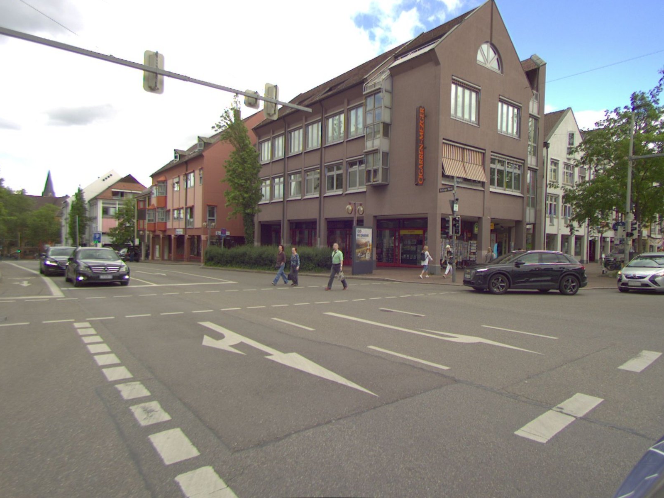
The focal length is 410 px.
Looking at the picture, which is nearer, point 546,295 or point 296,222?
point 546,295

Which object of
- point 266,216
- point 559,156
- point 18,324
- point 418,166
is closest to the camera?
point 18,324

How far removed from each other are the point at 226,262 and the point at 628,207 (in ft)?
83.6

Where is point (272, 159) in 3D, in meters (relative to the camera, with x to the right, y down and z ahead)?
(-5.35, -7.73, 36.79)

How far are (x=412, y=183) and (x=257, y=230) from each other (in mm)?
19289

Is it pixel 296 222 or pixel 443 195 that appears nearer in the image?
pixel 443 195

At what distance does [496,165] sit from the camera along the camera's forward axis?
1015 inches

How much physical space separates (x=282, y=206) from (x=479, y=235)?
55.9ft

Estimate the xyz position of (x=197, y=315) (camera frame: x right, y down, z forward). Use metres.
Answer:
(-2.87, 1.36, 8.81)

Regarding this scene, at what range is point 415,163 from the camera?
76.5ft

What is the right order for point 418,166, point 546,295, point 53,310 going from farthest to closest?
point 418,166, point 546,295, point 53,310

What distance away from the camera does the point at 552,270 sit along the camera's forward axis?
15.1m

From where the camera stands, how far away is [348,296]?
1320 cm

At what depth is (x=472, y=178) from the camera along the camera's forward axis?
2423 centimetres

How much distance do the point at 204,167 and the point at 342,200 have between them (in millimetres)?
19426

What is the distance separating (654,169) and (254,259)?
2519 cm

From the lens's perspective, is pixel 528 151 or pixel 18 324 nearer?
pixel 18 324

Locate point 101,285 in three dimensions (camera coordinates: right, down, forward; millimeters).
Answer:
(-8452, 1292, 15076)

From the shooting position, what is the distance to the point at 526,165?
27541 mm

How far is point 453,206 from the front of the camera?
19555mm

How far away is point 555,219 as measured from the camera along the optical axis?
4112 centimetres

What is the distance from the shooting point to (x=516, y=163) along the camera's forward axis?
28121 mm

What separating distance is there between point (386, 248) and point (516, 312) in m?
19.5
